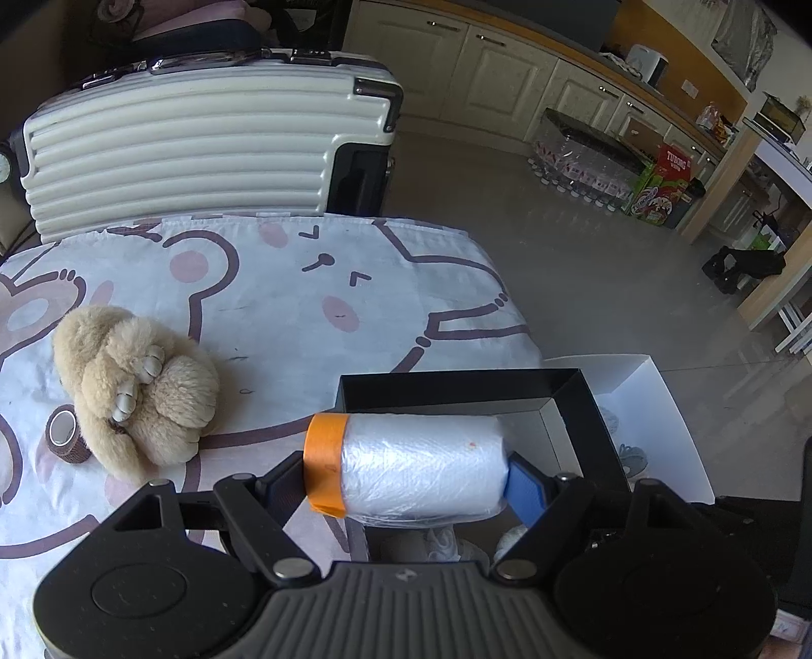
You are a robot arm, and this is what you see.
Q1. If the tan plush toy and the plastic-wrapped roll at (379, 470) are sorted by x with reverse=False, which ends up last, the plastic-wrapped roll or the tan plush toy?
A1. the plastic-wrapped roll

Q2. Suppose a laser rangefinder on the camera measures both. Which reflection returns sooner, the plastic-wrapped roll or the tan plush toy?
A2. the plastic-wrapped roll

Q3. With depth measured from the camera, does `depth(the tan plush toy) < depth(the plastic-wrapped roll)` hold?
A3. no

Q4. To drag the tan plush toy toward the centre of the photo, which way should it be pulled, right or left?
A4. right

